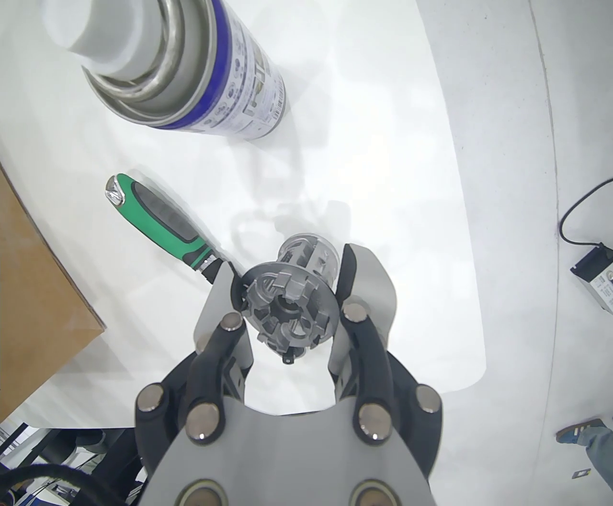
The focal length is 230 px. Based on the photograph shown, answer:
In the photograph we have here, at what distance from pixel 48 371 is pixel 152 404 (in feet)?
0.77

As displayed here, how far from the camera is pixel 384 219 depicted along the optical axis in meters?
0.16

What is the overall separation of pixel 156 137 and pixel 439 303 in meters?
0.25

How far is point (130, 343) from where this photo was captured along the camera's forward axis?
0.27 metres

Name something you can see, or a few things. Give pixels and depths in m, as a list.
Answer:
- green handle (159,216): 0.162 m

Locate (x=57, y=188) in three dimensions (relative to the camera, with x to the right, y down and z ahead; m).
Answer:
(-0.211, -0.052, 0.190)

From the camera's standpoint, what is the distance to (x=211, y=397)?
6.2cm

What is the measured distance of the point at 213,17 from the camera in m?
0.05

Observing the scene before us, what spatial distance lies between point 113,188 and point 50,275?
0.497ft

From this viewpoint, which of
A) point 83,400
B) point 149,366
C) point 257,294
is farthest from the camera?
point 83,400

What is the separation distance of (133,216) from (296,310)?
135 mm

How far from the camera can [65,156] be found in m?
0.18

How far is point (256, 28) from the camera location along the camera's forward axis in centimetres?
12.3

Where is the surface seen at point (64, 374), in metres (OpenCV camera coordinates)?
(-0.359, 0.196, 0.330)

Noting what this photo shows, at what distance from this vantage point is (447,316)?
183mm

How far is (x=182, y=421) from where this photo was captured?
0.06 meters

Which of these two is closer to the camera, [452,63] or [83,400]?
[452,63]

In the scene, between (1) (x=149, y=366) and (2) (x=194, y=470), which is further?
(1) (x=149, y=366)
